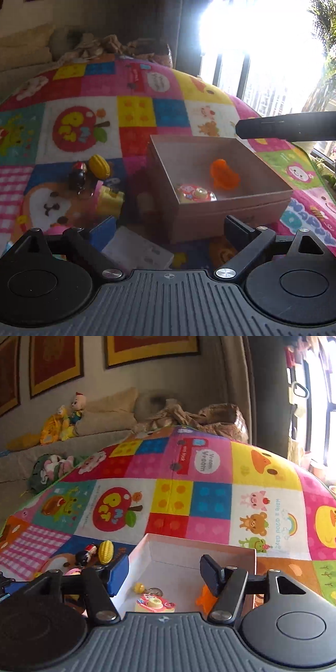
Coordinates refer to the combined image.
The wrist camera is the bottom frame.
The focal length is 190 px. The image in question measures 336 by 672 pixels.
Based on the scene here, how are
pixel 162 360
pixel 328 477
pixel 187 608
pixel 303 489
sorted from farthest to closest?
1. pixel 328 477
2. pixel 162 360
3. pixel 303 489
4. pixel 187 608

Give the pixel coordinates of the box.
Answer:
(213, 546)

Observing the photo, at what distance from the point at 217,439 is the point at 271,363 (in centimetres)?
58.3

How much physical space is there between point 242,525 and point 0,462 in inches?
90.52

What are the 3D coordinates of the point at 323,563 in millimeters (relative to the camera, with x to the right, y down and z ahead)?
(352, 129, 321)

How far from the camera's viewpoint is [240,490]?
0.471m

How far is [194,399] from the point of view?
46.12 inches

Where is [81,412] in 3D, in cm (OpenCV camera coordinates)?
(-66.6, -72.3, 130.1)

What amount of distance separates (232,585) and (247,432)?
2.557ft

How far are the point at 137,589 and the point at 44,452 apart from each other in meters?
1.540

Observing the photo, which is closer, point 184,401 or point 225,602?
point 225,602

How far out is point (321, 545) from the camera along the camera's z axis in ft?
1.175

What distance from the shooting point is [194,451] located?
0.554 m

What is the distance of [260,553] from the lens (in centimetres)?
37.9

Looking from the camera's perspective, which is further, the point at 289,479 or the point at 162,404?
the point at 162,404

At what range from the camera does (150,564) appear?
1.221 ft

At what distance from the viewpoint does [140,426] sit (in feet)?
2.736

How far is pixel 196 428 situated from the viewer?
703 millimetres
